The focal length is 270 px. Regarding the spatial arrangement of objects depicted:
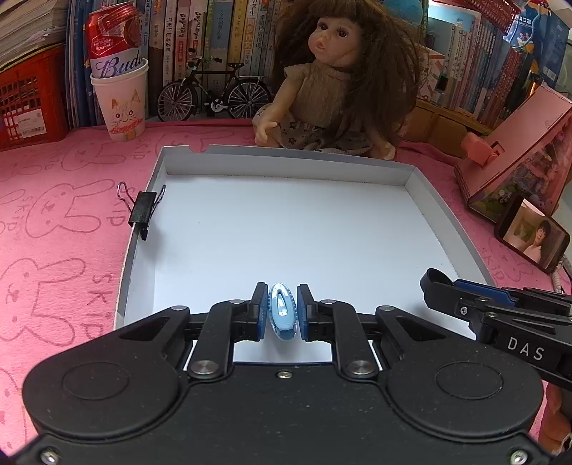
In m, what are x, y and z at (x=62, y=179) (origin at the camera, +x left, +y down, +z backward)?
(0.259, -0.054, -0.228)

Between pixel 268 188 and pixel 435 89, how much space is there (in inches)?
14.83

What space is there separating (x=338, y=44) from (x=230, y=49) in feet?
0.577

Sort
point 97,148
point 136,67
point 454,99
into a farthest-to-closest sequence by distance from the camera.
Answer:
point 454,99 > point 97,148 > point 136,67

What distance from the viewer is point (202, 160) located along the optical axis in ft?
0.842

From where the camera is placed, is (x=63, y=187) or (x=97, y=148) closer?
(x=63, y=187)

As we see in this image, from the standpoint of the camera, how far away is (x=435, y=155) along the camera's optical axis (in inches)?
17.23

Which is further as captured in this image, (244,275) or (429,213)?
(429,213)

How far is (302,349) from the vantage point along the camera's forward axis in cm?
16.4

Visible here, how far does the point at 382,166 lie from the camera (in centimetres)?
30.2

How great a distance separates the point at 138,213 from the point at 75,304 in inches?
3.44

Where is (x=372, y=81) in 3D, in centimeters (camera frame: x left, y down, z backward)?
(-10.0, -16.4, -26.1)

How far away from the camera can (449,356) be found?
0.186 ft

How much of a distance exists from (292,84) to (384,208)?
18.6 cm

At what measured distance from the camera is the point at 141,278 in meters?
0.162

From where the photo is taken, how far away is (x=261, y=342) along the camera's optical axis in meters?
0.162

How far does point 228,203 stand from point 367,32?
0.780 feet

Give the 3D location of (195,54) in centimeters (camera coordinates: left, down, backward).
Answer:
(13.0, -24.8, -31.3)

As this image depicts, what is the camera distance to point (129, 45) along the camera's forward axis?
0.212 metres

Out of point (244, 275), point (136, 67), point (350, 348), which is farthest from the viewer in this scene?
point (136, 67)

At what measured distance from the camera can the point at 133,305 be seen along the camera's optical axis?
14.2 cm

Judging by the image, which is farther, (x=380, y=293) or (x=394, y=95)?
(x=394, y=95)

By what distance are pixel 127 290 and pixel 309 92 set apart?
0.943ft
